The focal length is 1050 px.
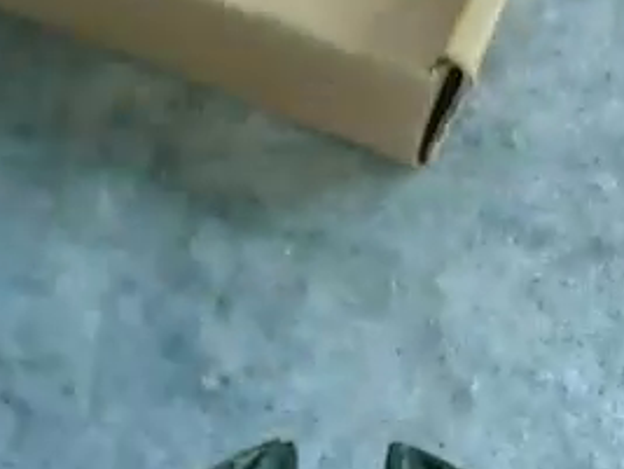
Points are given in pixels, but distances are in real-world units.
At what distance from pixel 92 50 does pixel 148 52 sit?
15 mm

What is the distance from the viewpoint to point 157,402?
0.624 feet

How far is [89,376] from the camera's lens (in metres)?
0.192

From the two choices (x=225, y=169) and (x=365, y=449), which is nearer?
(x=365, y=449)

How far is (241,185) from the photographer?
0.679 feet

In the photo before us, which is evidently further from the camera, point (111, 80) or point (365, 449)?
point (111, 80)

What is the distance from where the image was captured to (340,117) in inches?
7.87

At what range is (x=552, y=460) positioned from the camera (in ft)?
0.617

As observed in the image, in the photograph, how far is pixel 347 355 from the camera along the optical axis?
0.195 meters

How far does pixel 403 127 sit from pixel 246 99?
0.035m

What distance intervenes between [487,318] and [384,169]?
0.120ft

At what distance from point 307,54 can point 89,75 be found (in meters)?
0.054

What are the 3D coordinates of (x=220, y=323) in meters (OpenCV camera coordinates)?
(-0.017, 0.016, 0.196)

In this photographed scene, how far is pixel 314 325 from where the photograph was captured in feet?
0.645

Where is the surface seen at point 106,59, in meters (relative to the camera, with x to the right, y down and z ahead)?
(-0.041, -0.035, 0.217)

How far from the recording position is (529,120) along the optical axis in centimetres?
21.5

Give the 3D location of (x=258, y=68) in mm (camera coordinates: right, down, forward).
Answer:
(-10, -30, 195)

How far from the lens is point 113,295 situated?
0.649ft

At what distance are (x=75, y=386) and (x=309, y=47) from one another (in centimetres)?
7.3

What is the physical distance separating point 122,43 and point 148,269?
0.149ft
